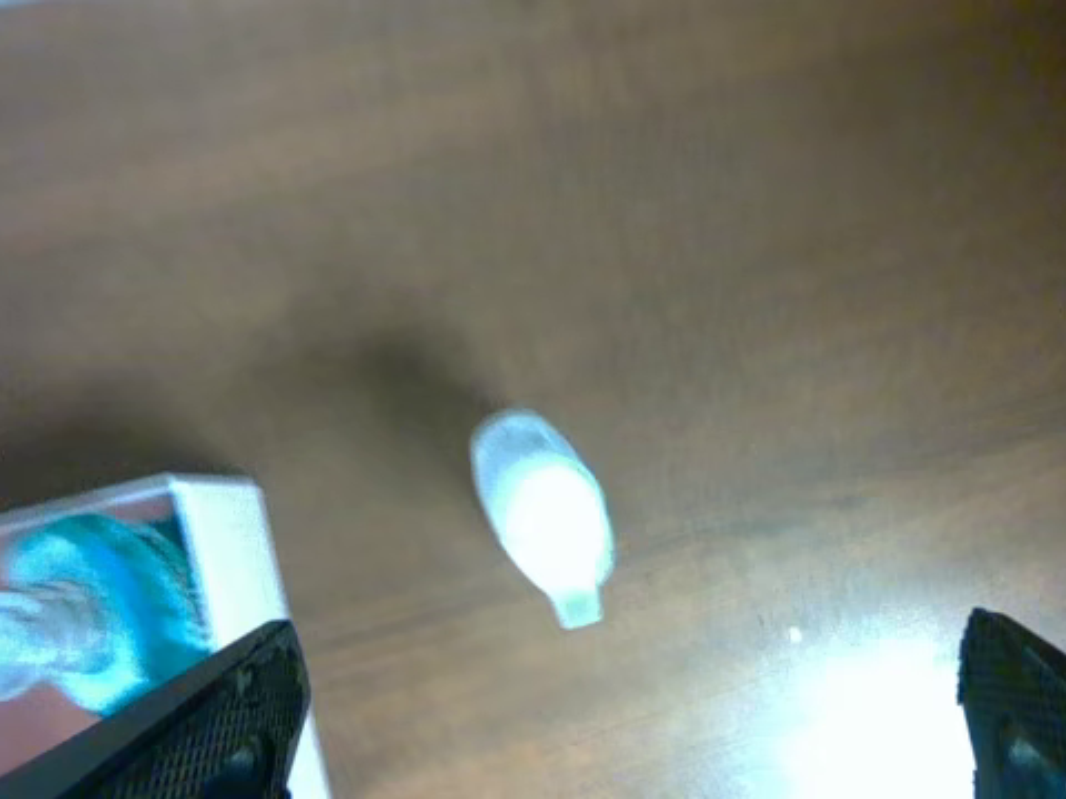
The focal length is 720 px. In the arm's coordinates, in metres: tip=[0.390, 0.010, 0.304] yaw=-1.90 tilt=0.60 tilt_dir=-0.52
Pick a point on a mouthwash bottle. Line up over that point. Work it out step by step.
Mouthwash bottle: at (92, 622)
Spot straight below the gripper: (546, 569)
Gap right in the picture ≈ -0.147 m
Gap up in the picture ≈ -0.018 m
Picture right, in the arm's axes = (cos(yaw), sin(yaw)) = (cos(-1.90), sin(-1.90)) = (-0.323, -0.946)
Picture up, in the arm's axes = (-sin(yaw), cos(yaw)) = (0.946, -0.323)
Move = gap right * picture right + gap up * picture up = -0.147 * (-0.323, -0.946) + (-0.018) * (0.946, -0.323) = (0.030, 0.145) m
New position = tip + move = (0.390, 0.010) + (0.030, 0.145) = (0.420, 0.155) m
Distance to move = sqrt(0.030^2 + 0.145^2) = 0.148 m
Lined up before the move (within 0.02 m)? 0.148 >= 0.02, so no
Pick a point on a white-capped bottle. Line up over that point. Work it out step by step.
White-capped bottle: at (540, 496)
Spot straight below the gripper: (546, 569)
Gap right in the picture ≈ -0.003 m
Gap up in the picture ≈ 0.025 m
Picture right, in the arm's axes = (cos(yaw), sin(yaw)) = (cos(-1.90), sin(-1.90)) = (-0.323, -0.946)
Picture up, in the arm's axes = (-sin(yaw), cos(yaw)) = (0.946, -0.323)
Move = gap right * picture right + gap up * picture up = -0.003 * (-0.323, -0.946) + 0.025 * (0.946, -0.323) = (0.025, -0.005) m
New position = tip + move = (0.390, 0.010) + (0.025, -0.005) = (0.415, 0.005) m
Distance to move = sqrt(0.025^2 + (-0.005)^2) = 0.025 m
Lined up before the move (within 0.02 m)? 0.025 >= 0.02, so no
